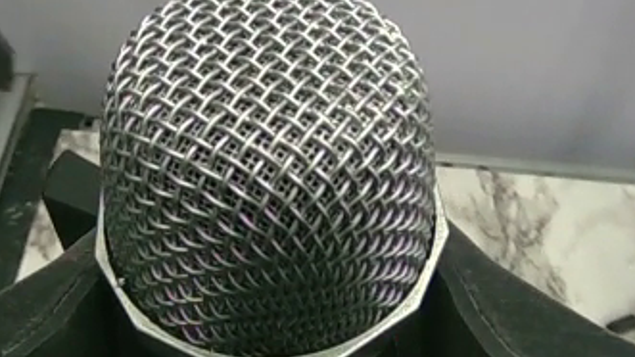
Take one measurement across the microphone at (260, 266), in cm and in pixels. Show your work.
True size ≈ 4.5 cm
Edges: (98, 262), (432, 272)
Size in pixels = sqrt((432 - 98)^2 + (272 - 262)^2) = 334 px
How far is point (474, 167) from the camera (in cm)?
61.8
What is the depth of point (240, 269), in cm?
8.6
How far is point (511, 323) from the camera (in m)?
0.08
